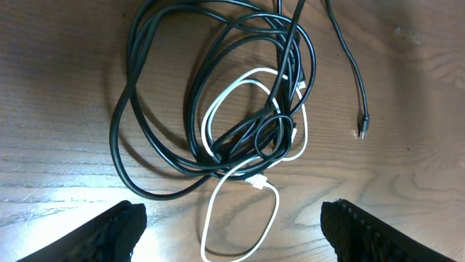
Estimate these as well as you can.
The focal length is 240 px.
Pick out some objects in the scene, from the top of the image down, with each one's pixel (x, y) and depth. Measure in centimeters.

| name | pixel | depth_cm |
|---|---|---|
| black cable | [363, 123] | 32.6 |
| white cable | [205, 131] | 20.7 |
| black cable | [267, 133] | 23.5 |

